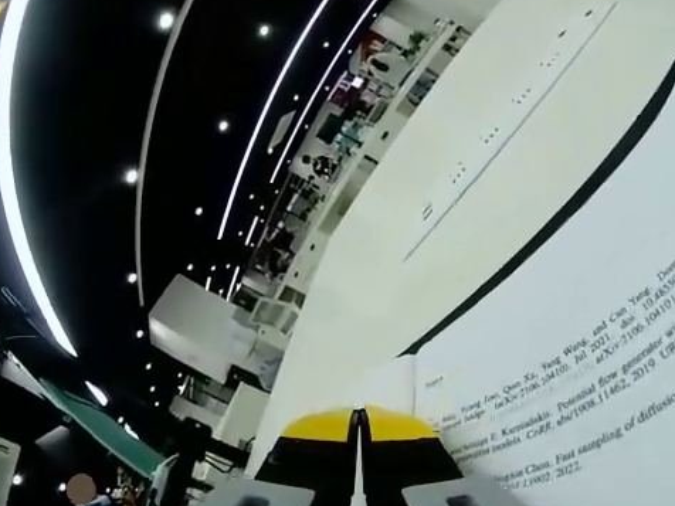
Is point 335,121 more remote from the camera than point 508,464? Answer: Yes
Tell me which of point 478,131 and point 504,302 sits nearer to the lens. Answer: Point 504,302
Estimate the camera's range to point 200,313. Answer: Approx. 426.4 cm
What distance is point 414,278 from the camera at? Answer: Approx. 19.3 cm
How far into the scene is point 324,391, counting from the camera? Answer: Approx. 24.0 cm
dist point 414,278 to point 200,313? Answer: Approx. 471.0 cm
